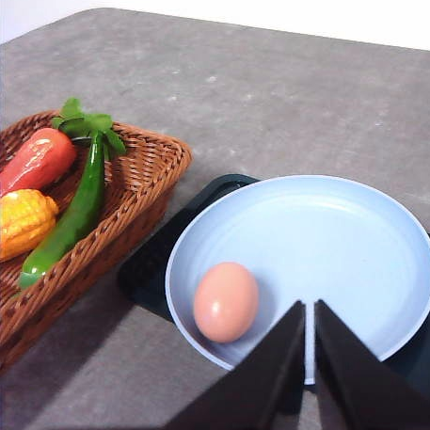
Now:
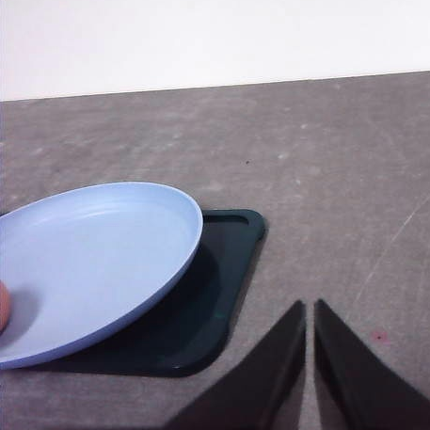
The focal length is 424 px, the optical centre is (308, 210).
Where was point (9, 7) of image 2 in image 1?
out of view
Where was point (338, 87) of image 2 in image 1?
out of view
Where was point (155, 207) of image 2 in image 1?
[376, 217]
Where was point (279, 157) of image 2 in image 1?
out of view
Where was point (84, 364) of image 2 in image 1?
hidden
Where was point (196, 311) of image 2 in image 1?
[420, 364]
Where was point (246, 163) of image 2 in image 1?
out of view
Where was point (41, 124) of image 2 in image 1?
[248, 62]
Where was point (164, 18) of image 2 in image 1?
out of view
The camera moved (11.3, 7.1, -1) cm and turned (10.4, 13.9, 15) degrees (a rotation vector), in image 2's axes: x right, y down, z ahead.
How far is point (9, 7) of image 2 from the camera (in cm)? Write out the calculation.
Match in image 1: out of view, so can't triangulate
Estimated depth ≈ 67.6 cm
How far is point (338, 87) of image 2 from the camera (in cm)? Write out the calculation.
Match in image 1: out of view, so can't triangulate
Estimated depth ≈ 66.6 cm
